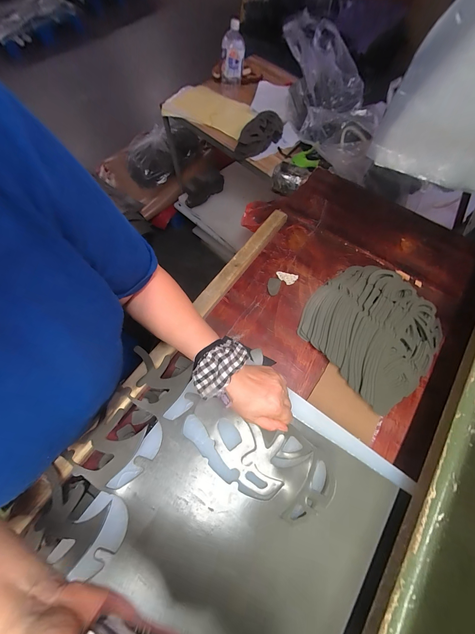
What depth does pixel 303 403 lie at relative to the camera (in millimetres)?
390

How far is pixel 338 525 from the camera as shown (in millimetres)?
334

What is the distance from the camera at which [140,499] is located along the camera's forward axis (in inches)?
13.21

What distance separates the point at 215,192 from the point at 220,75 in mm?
478

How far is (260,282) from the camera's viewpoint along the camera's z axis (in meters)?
0.515

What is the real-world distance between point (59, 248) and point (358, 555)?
0.481m

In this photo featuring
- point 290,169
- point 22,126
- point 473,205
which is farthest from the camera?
point 473,205

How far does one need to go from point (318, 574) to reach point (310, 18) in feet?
7.864

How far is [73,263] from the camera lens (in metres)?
0.210

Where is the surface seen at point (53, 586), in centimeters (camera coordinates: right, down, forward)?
(-17.1, 25.0, 23.1)

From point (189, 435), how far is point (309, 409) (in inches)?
7.34

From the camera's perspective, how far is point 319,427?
0.375 metres

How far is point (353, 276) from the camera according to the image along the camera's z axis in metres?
0.512

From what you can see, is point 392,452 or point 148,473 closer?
point 148,473

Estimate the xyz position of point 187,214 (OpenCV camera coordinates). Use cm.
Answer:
(-27.7, -56.2, 137.1)

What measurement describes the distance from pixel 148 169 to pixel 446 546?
64.89 inches

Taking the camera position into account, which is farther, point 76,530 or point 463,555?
point 76,530

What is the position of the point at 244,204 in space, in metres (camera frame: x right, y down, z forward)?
(0.038, -0.627, 1.385)

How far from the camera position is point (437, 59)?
0.306 meters

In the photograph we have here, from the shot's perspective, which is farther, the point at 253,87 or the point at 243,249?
the point at 253,87

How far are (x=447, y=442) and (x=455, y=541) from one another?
0.331 feet

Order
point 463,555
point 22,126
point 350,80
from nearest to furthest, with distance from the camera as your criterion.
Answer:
point 22,126
point 463,555
point 350,80

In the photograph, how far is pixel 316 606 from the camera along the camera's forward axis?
29.3 cm
